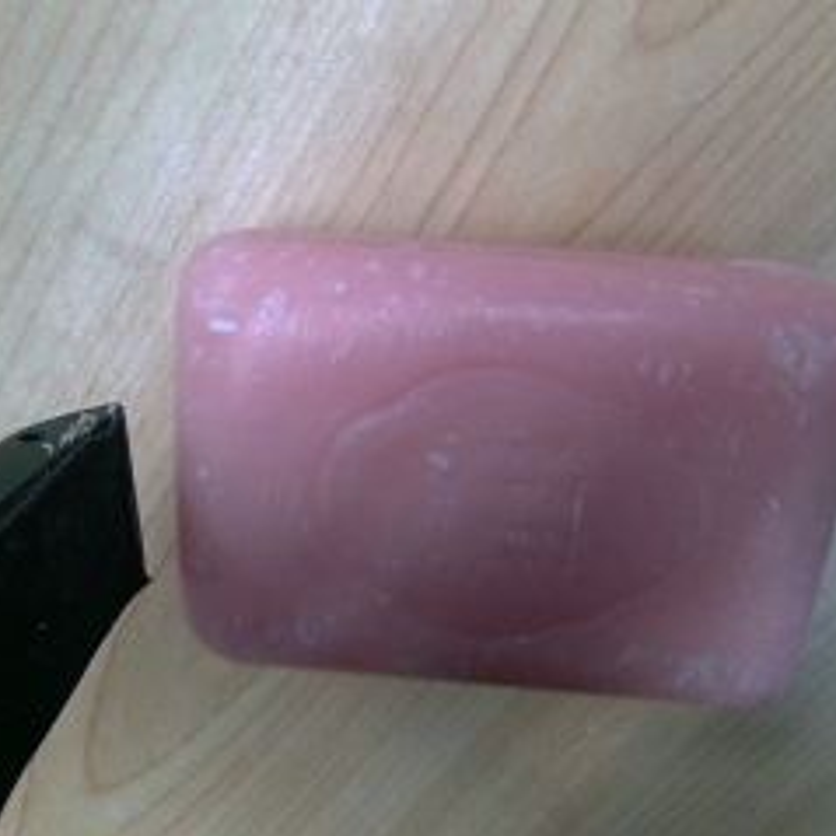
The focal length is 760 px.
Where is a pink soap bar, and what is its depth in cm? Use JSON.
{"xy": [512, 442], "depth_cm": 6.5}
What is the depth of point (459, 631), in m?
0.071
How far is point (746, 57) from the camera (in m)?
0.098
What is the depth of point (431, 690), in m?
0.125
